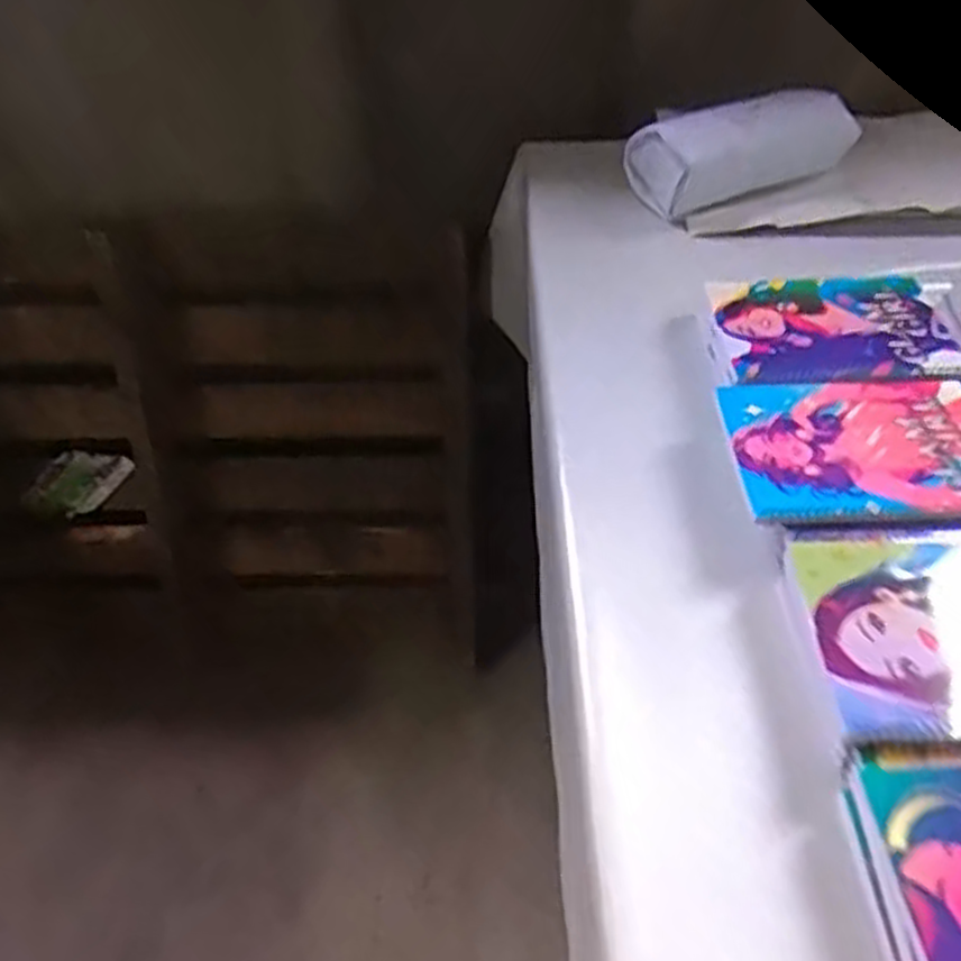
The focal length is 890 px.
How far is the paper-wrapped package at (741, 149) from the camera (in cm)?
100.0
